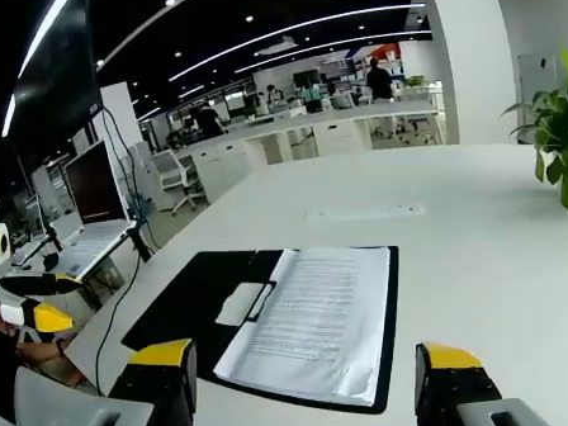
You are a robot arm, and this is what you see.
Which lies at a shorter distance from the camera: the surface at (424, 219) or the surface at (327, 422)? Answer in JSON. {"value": "surface at (327, 422)"}
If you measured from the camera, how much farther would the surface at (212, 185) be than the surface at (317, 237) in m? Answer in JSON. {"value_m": 2.441}
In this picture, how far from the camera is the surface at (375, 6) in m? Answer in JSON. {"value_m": 3.621}
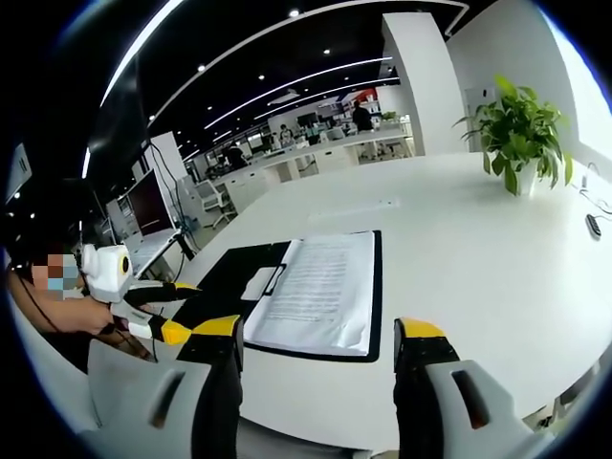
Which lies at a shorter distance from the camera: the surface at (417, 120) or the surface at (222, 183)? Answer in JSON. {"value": "surface at (417, 120)"}
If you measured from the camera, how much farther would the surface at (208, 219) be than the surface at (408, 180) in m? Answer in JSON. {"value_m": 2.525}
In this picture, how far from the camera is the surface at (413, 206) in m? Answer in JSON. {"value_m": 0.522}
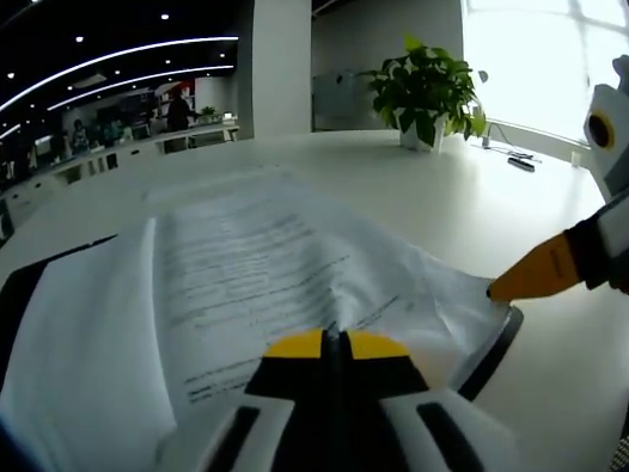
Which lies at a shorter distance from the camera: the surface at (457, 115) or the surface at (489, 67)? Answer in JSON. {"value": "surface at (457, 115)"}
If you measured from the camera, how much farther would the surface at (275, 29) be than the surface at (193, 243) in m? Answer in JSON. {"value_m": 1.855}
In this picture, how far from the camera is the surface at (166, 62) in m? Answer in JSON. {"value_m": 4.350}
